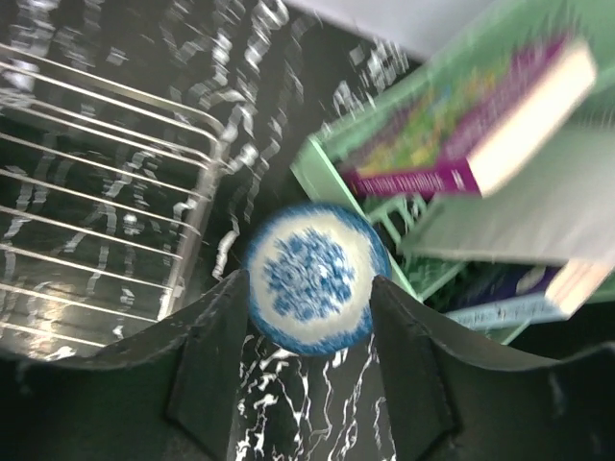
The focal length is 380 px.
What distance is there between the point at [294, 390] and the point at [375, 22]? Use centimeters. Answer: Roughly 41.0 centimeters.
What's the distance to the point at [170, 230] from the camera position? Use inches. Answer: Roughly 14.3 inches.
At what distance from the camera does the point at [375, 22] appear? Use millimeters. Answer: Roughly 425 millimeters.
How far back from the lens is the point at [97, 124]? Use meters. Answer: Roughly 0.358 meters.
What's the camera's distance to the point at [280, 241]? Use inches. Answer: Roughly 12.7 inches.
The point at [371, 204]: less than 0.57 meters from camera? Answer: Yes.
